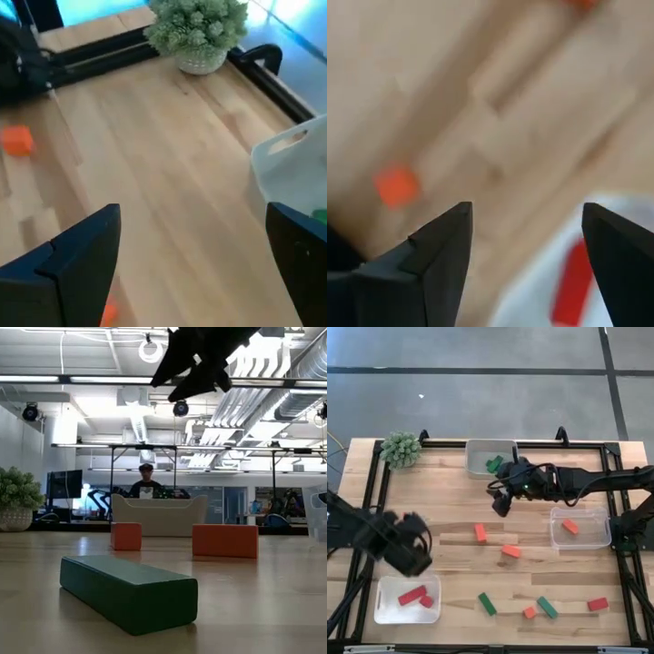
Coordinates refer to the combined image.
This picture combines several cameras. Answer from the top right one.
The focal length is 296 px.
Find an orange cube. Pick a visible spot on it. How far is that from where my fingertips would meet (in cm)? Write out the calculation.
Where the fingertips would meet: at (533, 217), depth ≈ 11.0 cm
Orange cube: at (397, 184), depth ≈ 31.0 cm
Ahead = object depth − fingertip depth = 31.0 − 11.0 = 20.0 cm
Right of the fingertips ≈ -12.5 cm
Down from the fingertips ≈ 0.0 cm
Distance = √(ahead² + right² + down²) = √(20.0² + (-12.5)² + 0.0²) = 23.6 cm
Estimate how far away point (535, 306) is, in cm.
31.5
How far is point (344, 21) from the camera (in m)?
0.300
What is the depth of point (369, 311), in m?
0.037
